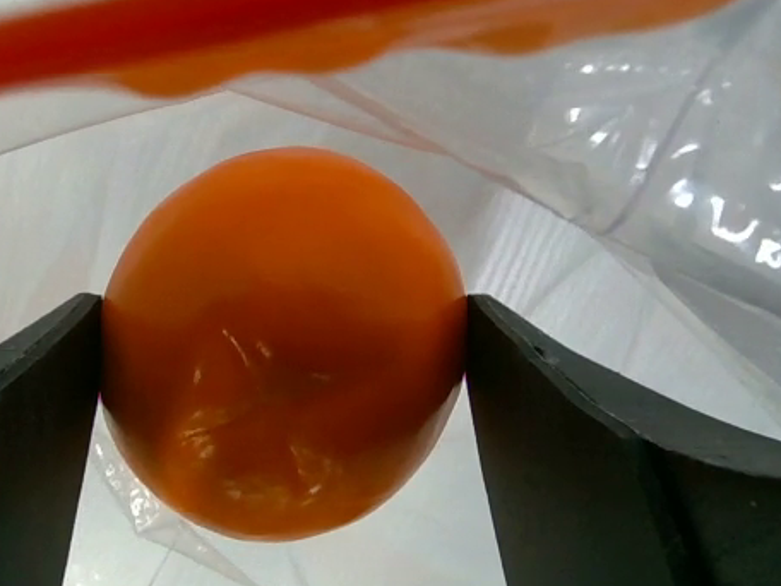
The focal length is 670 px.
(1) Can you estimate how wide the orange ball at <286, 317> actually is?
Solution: 2.7 in
